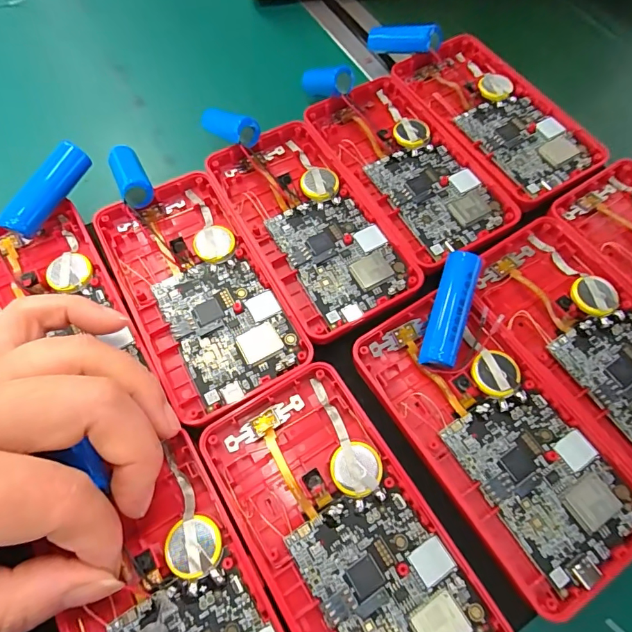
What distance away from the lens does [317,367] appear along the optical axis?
0.18 meters

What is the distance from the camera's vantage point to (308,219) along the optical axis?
214 mm

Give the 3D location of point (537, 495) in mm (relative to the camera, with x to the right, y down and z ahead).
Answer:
(84, 68, 160)

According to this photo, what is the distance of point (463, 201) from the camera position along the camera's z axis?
21.5cm

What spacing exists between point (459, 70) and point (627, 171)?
117 millimetres

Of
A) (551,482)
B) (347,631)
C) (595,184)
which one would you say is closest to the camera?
(347,631)

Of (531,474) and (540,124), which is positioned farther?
(540,124)

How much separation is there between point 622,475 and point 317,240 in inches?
6.30

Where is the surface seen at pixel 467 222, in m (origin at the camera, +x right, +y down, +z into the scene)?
(0.076, -0.047, 0.212)

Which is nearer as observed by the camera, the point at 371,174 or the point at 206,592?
the point at 206,592

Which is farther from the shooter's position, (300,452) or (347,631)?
(300,452)

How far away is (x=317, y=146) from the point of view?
0.23 meters

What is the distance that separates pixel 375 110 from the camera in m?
0.25

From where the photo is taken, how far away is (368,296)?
19.6 centimetres

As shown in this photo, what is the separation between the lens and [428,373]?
181 millimetres

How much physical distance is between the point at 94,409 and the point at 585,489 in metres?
0.18

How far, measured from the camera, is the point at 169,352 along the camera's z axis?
7.35 inches

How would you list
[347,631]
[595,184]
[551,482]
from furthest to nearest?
[595,184]
[551,482]
[347,631]

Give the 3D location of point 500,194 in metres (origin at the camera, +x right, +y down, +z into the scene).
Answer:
(0.095, -0.063, 0.217)

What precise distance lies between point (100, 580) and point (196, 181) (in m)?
0.18

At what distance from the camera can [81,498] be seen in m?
0.12

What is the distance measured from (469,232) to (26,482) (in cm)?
20.2

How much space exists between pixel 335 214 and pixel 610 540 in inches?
6.98
